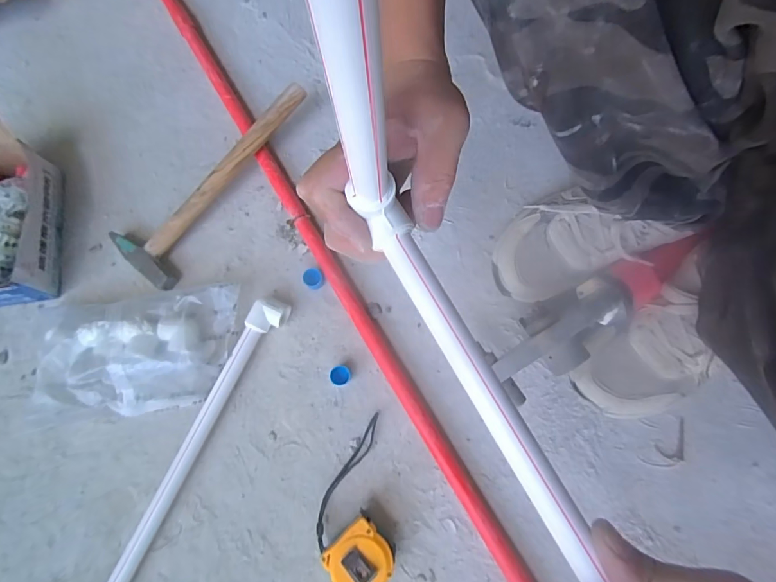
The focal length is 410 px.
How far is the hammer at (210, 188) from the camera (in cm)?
52.8
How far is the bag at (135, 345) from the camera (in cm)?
47.7
